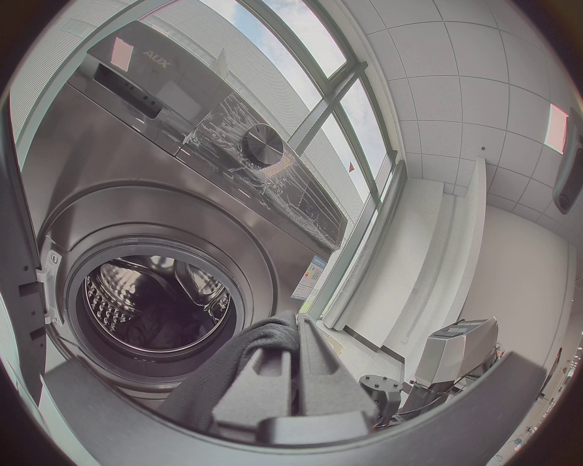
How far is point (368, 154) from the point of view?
183.1 cm

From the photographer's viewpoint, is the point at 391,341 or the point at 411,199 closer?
the point at 391,341

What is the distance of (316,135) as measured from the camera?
3.900ft

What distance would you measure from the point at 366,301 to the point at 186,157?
250.4 centimetres

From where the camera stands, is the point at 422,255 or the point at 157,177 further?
the point at 422,255

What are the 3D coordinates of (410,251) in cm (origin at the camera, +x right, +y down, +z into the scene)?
(178.1, 28.7, 201.3)

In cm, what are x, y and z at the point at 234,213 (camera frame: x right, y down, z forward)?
(-8.0, -2.7, 21.3)

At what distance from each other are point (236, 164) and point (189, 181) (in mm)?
63

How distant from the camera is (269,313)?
1.048 ft

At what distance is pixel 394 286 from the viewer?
193.7 cm

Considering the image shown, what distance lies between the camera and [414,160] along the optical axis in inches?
83.26

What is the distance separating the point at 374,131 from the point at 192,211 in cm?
243.3

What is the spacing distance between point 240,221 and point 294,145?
39.78 inches

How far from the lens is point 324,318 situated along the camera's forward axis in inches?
76.31

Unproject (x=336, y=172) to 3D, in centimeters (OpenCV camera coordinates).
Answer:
(46.2, -61.2, 150.8)

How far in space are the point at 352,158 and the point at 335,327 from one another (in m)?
2.181

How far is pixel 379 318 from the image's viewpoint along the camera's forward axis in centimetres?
185.5

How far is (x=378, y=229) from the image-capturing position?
209.2 centimetres

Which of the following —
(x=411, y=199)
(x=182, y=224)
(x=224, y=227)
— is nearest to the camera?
(x=182, y=224)

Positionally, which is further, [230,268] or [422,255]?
[422,255]

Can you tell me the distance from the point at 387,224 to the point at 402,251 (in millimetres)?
485

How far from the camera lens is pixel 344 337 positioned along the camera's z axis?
5.985ft

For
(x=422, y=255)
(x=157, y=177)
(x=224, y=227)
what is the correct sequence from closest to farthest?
(x=157, y=177) < (x=224, y=227) < (x=422, y=255)
